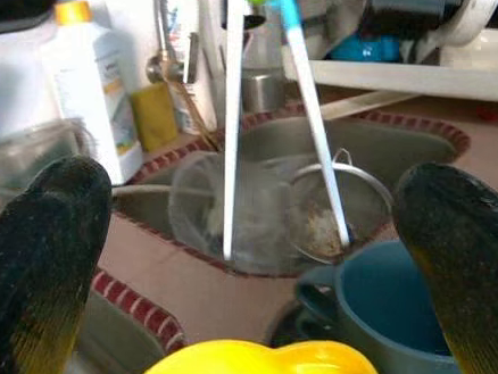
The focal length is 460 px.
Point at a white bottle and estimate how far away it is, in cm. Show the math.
Position in the image: (86, 51)
Opposite edges: (57, 99), (123, 88)
Size in the image = √((123 - 57)² + (99 - 88)²) = 67 px
True size ≈ 8.0 cm
Depth = focal length · true size / size in the image = 460 · 8.0 / 67 = 54.9 cm
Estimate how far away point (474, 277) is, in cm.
7.4
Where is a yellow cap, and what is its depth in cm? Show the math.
Position in the image: (72, 11)
Opposite edges: (56, 14), (90, 10)
Size in the image = √((90 - 56)² + (14 - 10)²) = 34 px
True size ≈ 3.9 cm
Depth = focal length · true size / size in the image = 460 · 3.9 / 34 = 52.8 cm
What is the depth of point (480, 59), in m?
0.60
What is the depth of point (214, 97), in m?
0.72
